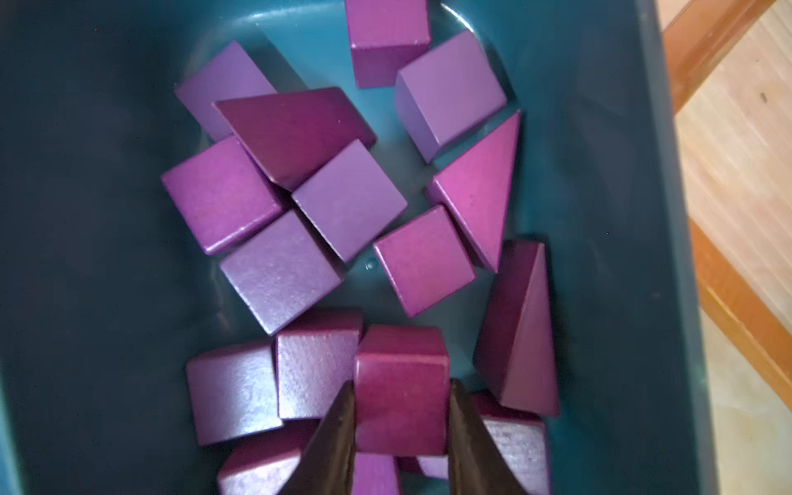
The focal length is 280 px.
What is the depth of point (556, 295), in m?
0.113
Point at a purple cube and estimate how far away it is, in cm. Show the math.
Position in the image: (350, 200)
Edges: (317, 230), (384, 173)
Span in pixels = √((384 - 317)² + (230 - 173)²) = 88 px
Physical span ≈ 3.0 cm
Distance from the camera = focal length × physical span / span in pixels = 280 × 3.0 / 88 = 9.5 cm
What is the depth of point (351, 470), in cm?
8.5
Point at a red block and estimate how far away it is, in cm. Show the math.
Position in the image: (402, 365)
Edges: (355, 389), (448, 393)
Span in pixels = √((448 - 355)² + (393 - 389)²) = 93 px
Physical span ≈ 2.8 cm
Distance from the camera = focal length × physical span / span in pixels = 280 × 2.8 / 93 = 8.4 cm
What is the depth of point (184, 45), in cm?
11.6
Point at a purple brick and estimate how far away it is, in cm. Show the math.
Position in the image: (422, 255)
Edges: (407, 224), (444, 298)
Span in pixels = √((444 - 407)² + (298 - 224)²) = 83 px
Physical span ≈ 2.9 cm
Distance from the camera = focal length × physical span / span in pixels = 280 × 2.9 / 83 = 9.8 cm
